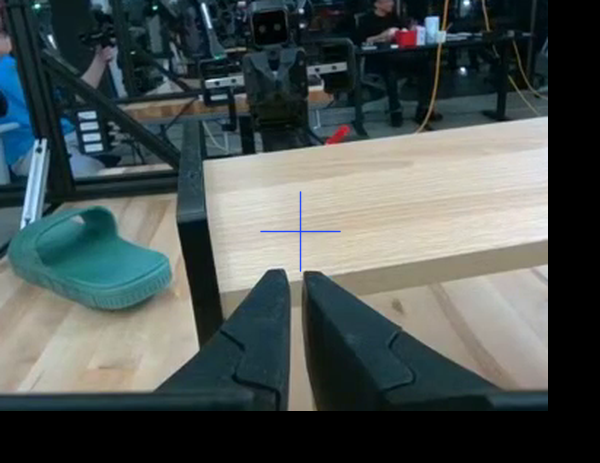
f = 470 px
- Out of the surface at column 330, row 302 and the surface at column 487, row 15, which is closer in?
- The surface at column 330, row 302 is nearer the lens.
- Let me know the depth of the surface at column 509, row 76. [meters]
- Roughly 4.97 m.
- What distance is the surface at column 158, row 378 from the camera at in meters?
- The surface at column 158, row 378 sits about 0.36 m away.
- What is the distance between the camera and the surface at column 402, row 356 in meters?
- About 0.07 m.
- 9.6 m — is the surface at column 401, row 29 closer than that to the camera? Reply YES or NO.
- YES
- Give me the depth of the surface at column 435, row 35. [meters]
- About 4.50 m.
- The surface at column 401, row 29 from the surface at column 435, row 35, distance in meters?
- My estimate is 0.32 m.
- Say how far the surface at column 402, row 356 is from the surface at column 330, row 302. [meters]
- ~0.02 m
